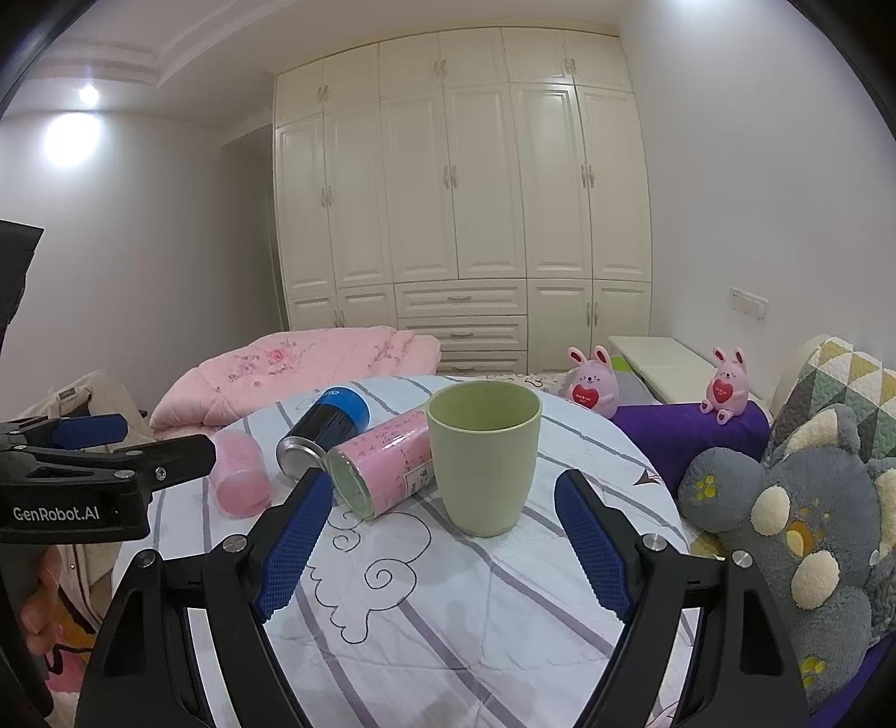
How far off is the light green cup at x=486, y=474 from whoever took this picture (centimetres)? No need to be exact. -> About 21 cm.
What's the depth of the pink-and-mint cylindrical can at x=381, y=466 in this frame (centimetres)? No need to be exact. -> About 25 cm.
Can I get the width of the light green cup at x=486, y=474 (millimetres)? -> About 69 mm.
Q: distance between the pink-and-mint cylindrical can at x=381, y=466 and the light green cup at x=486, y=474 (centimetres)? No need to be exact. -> About 9 cm.
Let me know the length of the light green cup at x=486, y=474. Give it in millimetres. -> About 115 mm.
